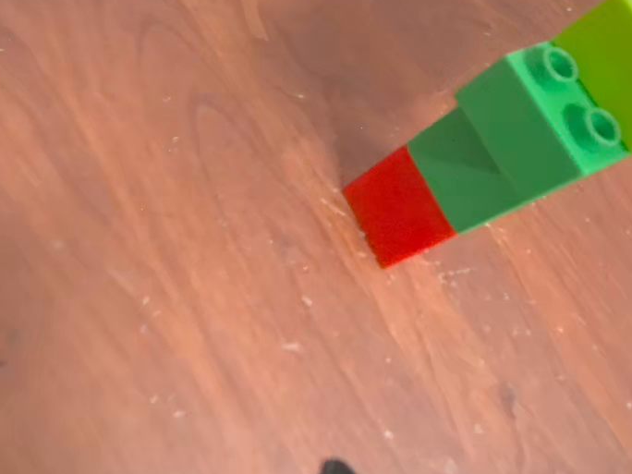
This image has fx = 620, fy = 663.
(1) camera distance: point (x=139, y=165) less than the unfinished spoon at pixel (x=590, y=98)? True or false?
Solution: false
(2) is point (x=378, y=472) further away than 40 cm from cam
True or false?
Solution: false
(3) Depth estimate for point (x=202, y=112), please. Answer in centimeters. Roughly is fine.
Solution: 23 cm
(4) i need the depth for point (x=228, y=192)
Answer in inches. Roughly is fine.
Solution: 9 in
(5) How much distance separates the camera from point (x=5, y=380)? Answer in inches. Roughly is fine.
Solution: 7 in
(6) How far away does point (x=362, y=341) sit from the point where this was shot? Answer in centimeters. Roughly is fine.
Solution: 24 cm
